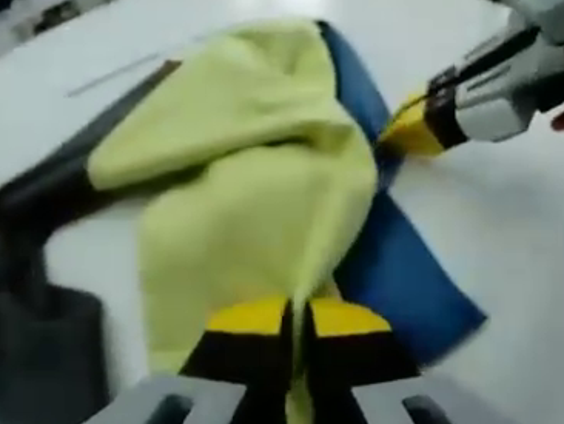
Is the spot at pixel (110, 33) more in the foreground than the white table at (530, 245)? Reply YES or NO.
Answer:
NO
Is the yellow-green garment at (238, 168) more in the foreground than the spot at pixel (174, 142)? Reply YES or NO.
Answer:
YES
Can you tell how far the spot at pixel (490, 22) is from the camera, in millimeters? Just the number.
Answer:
371
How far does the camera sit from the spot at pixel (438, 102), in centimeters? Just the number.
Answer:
15.4
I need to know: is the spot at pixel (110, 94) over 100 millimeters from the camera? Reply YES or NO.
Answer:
YES
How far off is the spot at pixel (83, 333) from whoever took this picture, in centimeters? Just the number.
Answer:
12.7
